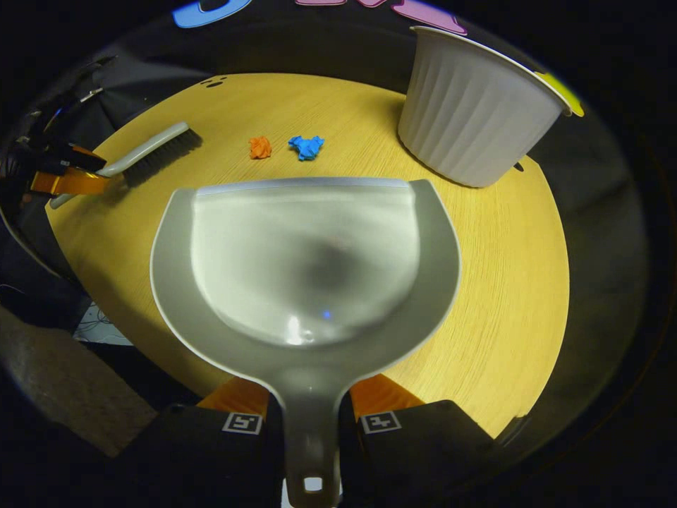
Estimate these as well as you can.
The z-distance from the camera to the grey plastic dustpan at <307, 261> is 166 mm.
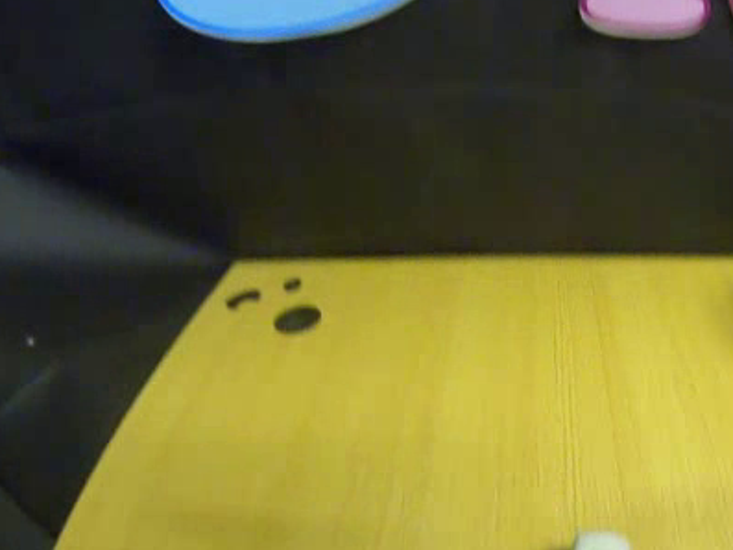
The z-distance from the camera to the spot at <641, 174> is 495 mm.
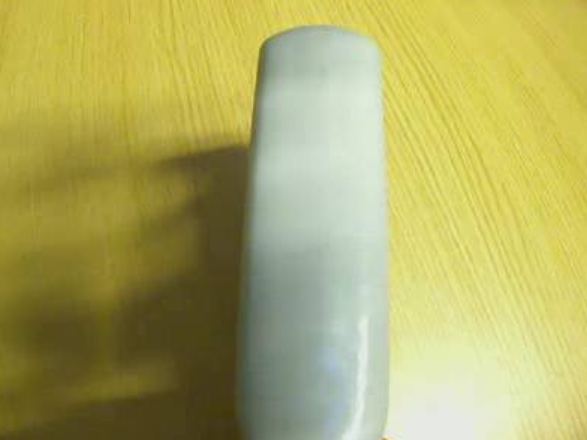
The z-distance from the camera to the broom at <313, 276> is 94 mm.
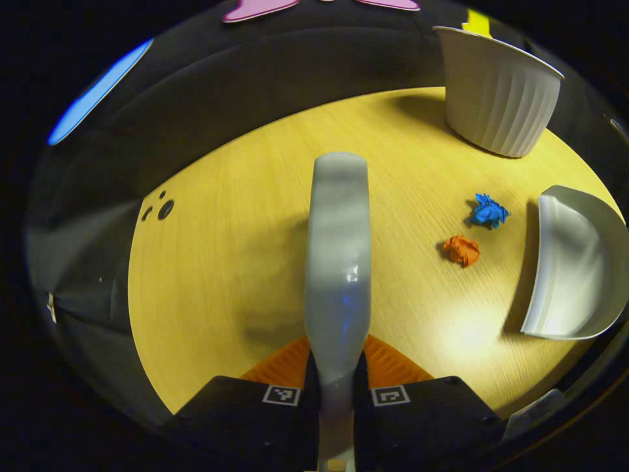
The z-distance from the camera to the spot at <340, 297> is 92 mm.
